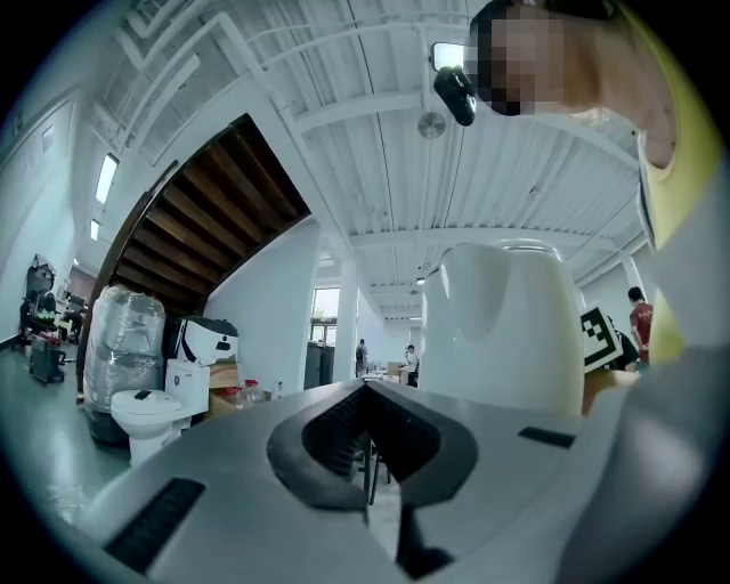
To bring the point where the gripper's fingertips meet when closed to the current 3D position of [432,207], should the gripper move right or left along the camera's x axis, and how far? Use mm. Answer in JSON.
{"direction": "right", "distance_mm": 884}

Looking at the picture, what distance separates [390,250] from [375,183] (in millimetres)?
1350

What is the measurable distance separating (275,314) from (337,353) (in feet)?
3.483

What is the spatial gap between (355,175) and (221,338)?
2.143 metres

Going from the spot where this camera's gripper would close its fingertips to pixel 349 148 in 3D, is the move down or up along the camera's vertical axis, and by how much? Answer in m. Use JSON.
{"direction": "up", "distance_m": 1.454}

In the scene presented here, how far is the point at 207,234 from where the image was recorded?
1481 millimetres

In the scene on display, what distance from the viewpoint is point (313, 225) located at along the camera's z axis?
6.863ft

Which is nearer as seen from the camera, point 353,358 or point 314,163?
point 314,163

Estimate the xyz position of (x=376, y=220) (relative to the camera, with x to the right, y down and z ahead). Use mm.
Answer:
(188, -1028, 2310)

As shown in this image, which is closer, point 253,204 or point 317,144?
point 317,144

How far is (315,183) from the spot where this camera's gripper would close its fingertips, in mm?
1847

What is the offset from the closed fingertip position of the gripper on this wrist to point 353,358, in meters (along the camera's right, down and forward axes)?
(-0.159, 0.876, 2.252)

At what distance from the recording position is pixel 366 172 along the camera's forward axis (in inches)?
63.92

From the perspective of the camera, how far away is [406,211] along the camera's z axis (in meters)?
2.117

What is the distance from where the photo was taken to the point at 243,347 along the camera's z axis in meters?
1.647

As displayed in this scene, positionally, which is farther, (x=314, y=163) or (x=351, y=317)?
(x=351, y=317)

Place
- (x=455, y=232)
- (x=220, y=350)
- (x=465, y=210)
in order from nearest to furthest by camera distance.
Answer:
(x=220, y=350)
(x=465, y=210)
(x=455, y=232)

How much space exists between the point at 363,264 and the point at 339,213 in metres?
1.478

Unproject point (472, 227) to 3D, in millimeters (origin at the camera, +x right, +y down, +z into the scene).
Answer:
(1636, -993, 2240)

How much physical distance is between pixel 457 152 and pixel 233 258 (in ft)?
9.434

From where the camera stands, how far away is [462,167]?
1.421 metres

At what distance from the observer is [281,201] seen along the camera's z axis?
1699 mm

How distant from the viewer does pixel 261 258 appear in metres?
2.080

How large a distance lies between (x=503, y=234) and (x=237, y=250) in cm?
368.8

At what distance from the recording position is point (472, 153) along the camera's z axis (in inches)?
49.49

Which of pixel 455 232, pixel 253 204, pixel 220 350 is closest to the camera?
pixel 220 350

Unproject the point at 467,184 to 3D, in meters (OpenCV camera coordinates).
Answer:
(1.187, -1.259, 1.608)
